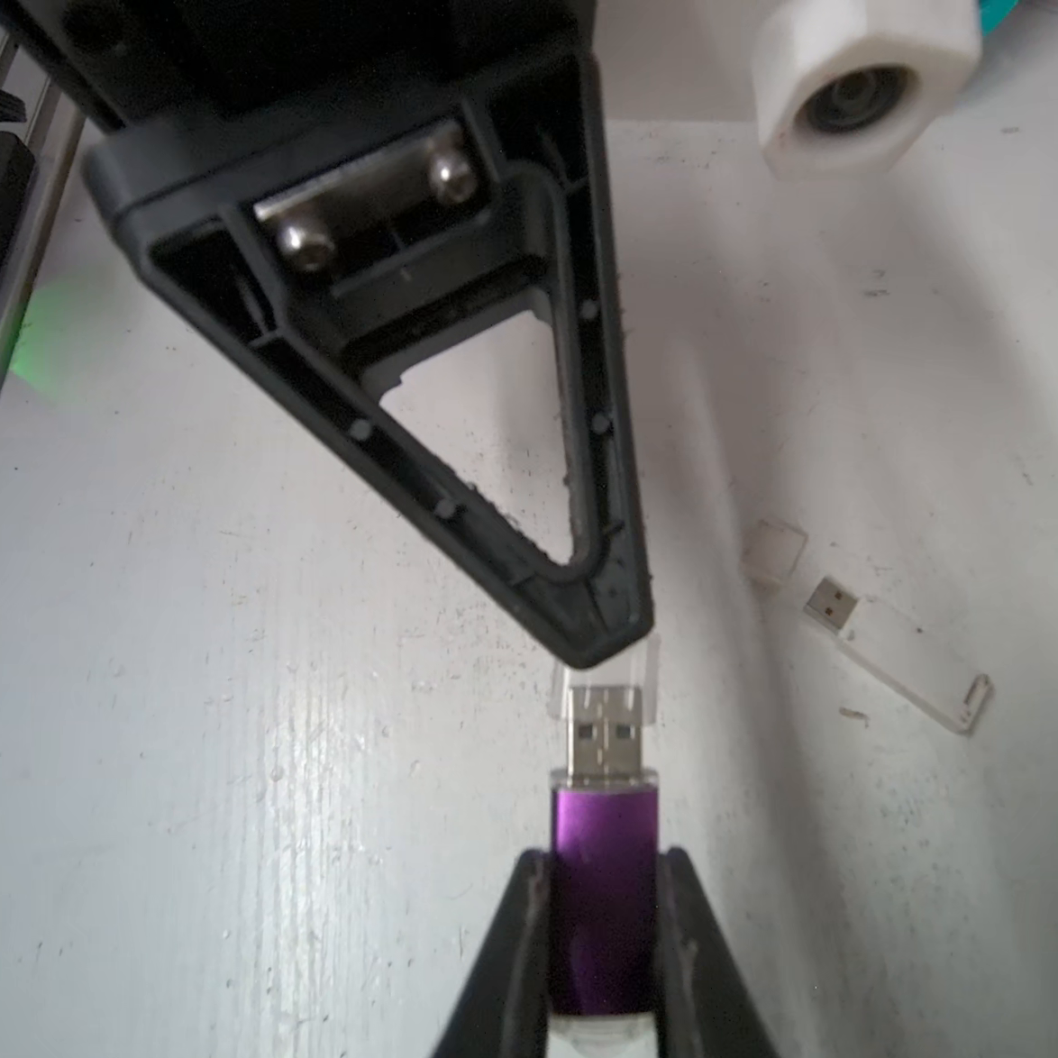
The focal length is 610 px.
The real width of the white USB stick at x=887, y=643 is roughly 20 millimeters.
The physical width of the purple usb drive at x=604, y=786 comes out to 16 millimeters.
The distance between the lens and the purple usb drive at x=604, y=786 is 93 millimeters.
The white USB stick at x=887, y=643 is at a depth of 183 millimeters.
